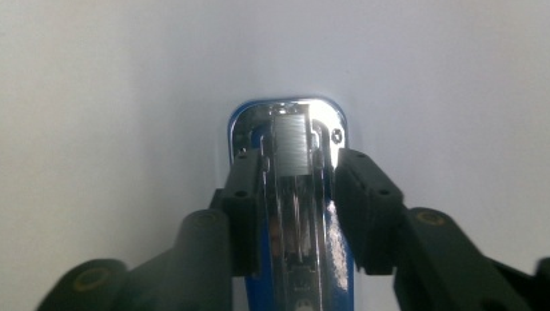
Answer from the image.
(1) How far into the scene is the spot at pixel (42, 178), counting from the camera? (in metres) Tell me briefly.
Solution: Roughly 0.149 metres.
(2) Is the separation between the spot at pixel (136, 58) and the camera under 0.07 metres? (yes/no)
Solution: No
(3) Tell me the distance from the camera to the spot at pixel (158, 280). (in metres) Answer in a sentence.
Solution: It's about 0.061 metres away.
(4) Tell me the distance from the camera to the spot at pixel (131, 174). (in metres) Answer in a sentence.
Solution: I'd say 0.149 metres.
